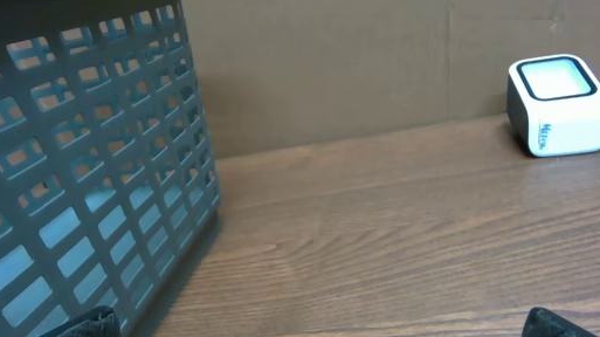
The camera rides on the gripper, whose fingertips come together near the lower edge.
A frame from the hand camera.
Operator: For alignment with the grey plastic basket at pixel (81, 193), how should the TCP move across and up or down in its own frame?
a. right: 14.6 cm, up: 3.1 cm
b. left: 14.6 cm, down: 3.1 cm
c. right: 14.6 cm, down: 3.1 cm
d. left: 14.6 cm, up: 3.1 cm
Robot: b. left: 14.6 cm, down: 3.1 cm
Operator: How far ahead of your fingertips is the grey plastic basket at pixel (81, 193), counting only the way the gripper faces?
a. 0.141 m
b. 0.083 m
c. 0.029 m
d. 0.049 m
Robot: a. 0.141 m
